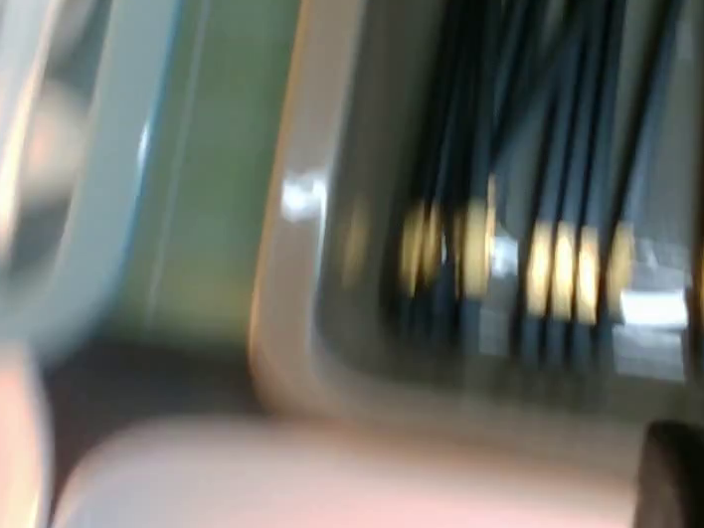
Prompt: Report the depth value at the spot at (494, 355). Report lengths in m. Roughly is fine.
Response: Approximately 0.27 m.

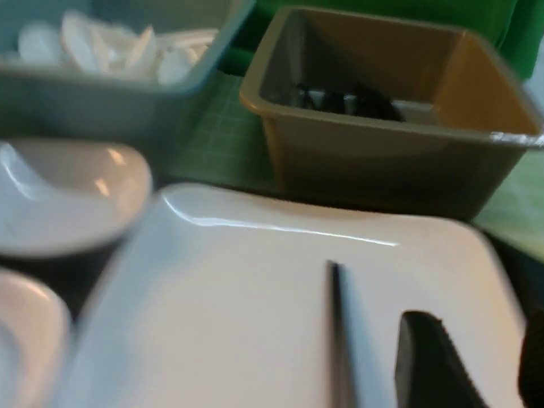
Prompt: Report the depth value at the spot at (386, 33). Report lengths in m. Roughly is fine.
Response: Approximately 0.56 m.

